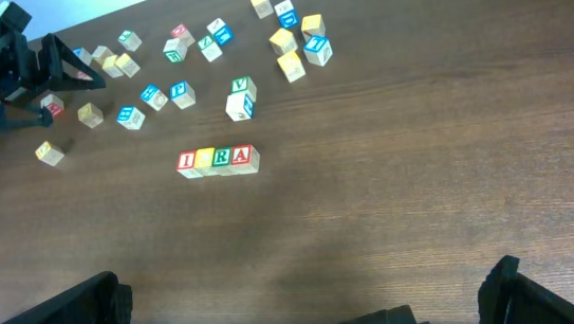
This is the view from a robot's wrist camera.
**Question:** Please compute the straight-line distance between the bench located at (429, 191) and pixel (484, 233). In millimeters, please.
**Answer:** 72

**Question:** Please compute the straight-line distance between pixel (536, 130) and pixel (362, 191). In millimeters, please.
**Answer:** 210

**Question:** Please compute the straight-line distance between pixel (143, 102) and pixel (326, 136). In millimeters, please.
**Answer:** 387

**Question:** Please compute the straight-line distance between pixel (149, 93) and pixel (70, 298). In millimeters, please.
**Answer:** 600

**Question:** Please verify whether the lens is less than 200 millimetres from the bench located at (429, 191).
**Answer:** nope

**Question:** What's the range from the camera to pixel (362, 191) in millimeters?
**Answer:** 431

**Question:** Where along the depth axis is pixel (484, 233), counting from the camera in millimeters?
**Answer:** 362

